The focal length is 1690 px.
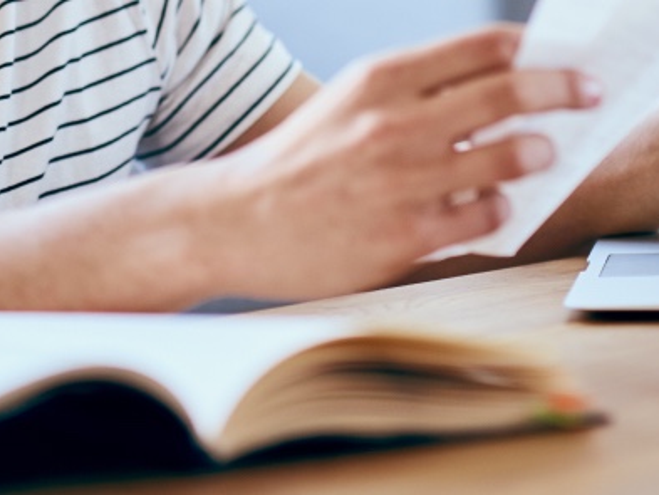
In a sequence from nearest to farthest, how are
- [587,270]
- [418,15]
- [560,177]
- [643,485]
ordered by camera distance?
[643,485], [560,177], [587,270], [418,15]

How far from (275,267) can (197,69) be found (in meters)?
0.75

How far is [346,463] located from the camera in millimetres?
522

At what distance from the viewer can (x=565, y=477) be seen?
1.67 feet

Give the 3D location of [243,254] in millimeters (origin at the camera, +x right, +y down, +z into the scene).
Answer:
(-30, 2, 585)

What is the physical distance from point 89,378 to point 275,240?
0.37 ft

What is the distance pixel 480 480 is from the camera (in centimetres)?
51

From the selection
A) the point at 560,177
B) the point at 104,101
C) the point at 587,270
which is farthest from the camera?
the point at 104,101

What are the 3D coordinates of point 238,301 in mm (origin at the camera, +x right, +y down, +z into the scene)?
(-78, 46, 1464)

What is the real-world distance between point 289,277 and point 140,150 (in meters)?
0.82

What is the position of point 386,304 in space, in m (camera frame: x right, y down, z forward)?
(0.03, 0.03, 0.89)

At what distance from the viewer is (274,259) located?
58 centimetres

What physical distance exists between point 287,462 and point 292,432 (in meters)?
0.01

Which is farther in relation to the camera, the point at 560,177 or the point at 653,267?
the point at 653,267

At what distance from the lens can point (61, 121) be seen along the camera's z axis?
1.21 meters

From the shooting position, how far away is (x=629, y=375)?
670mm

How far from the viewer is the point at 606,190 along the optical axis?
1.08 metres

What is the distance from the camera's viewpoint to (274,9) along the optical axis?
303 cm

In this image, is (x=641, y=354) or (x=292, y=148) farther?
(x=641, y=354)

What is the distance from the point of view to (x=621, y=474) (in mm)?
512

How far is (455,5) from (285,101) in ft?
5.79

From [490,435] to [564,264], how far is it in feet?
1.58

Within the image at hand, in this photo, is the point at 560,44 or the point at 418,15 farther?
the point at 418,15
